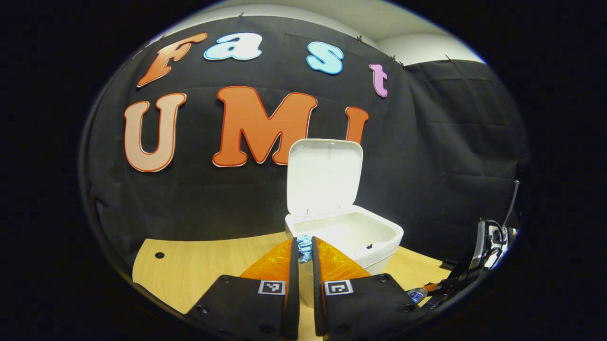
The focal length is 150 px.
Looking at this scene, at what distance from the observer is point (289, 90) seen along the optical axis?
0.481m

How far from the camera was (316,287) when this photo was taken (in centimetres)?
6.4

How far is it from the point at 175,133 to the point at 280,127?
36.8 cm

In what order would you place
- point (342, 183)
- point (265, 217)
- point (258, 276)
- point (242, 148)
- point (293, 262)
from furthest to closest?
1. point (265, 217)
2. point (242, 148)
3. point (342, 183)
4. point (293, 262)
5. point (258, 276)

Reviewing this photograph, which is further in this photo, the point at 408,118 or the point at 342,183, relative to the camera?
the point at 408,118

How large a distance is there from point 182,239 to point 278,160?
59.0cm

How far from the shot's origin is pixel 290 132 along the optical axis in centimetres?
53.3

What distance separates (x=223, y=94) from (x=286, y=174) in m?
0.410

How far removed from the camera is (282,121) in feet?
1.657

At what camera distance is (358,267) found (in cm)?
8.3

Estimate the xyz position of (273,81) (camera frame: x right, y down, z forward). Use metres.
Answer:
(-0.103, -0.380, 0.446)

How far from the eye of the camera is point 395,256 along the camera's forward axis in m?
0.452

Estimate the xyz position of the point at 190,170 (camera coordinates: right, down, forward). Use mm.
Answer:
(-372, -14, 411)

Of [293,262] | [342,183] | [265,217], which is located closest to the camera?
[293,262]

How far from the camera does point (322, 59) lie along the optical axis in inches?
19.08

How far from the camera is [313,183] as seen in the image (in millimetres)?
345

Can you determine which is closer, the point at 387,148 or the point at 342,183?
the point at 342,183

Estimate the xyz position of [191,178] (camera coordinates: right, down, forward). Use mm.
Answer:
(-377, 18, 419)

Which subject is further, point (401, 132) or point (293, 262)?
point (401, 132)

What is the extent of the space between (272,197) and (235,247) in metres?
0.315

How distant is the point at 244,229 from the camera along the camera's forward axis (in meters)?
0.572

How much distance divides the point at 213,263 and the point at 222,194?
1.042 feet

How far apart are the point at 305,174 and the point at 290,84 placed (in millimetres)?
413
